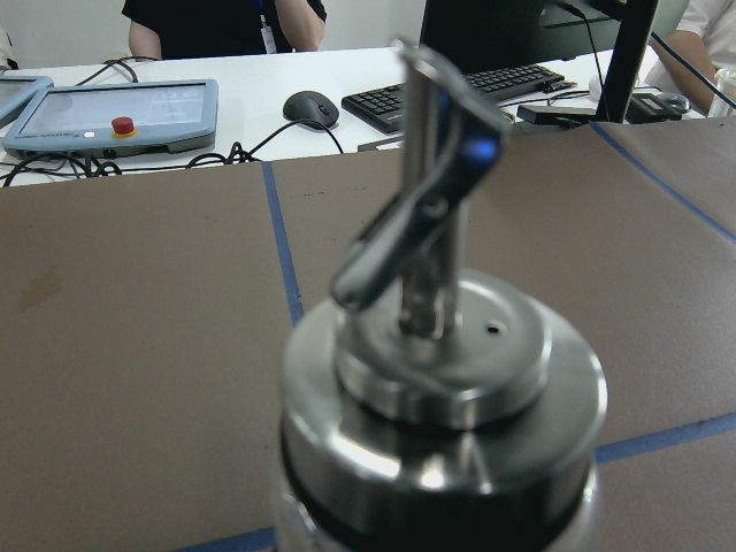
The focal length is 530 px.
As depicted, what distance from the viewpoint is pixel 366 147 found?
0.822 m

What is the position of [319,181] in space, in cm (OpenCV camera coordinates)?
(-5.2, -9.6, 54.5)

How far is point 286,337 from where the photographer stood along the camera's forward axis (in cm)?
37.6

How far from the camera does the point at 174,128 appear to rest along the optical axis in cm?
80.1

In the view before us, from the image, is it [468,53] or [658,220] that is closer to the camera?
[658,220]

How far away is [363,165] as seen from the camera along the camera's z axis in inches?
22.59

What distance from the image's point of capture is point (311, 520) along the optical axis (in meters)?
0.154

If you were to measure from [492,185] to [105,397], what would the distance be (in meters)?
0.399

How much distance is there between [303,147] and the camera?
82.4 centimetres

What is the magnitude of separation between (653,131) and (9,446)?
0.720 metres

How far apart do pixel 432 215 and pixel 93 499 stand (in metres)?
0.259

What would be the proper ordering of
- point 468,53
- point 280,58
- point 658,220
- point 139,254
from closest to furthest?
point 139,254 → point 658,220 → point 468,53 → point 280,58

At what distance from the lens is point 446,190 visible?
5.09 inches

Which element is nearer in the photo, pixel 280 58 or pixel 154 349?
pixel 154 349

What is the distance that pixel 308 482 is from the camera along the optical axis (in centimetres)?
15.0

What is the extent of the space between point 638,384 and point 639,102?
2.381 feet

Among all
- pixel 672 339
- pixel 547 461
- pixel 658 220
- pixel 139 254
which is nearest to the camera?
pixel 547 461

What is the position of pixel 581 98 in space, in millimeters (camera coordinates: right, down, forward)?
(400, -332, 1003)

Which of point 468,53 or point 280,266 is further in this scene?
point 468,53

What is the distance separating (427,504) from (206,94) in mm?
894

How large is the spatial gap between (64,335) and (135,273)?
74 mm

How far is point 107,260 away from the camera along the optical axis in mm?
437

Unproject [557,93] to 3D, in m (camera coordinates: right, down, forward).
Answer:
(0.359, -0.345, 1.017)
